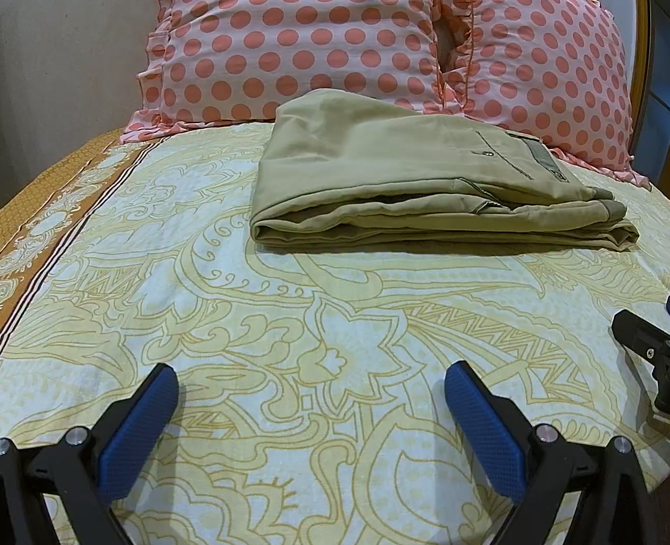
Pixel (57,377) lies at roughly 10.2 centimetres from the camera.
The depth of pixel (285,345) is 12.6 centimetres.
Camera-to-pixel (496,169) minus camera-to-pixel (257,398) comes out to 10.6 centimetres.
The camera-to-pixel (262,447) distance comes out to 9.1 centimetres.
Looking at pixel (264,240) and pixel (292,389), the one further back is pixel (264,240).
